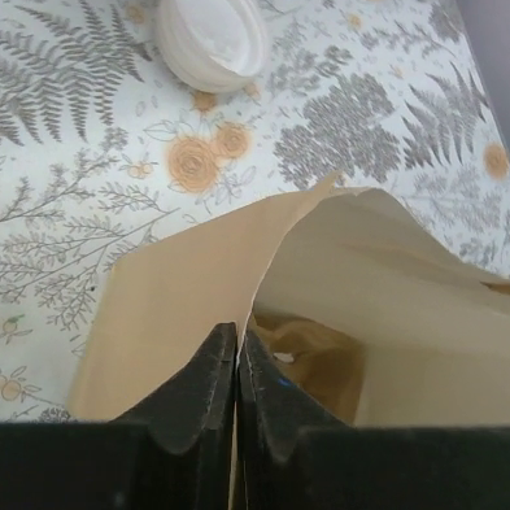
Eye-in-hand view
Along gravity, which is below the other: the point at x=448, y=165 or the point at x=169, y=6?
the point at x=448, y=165

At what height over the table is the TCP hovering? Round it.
approximately 24 centimetres

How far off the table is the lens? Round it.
approximately 37 centimetres

